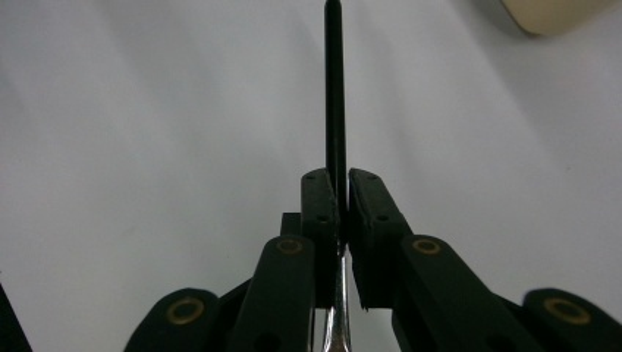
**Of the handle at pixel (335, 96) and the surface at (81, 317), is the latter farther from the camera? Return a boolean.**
True

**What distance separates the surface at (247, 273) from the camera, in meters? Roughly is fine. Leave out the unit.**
0.16

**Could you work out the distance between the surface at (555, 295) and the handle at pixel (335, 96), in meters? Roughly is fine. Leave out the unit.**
0.07

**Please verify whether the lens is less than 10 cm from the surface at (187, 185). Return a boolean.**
False

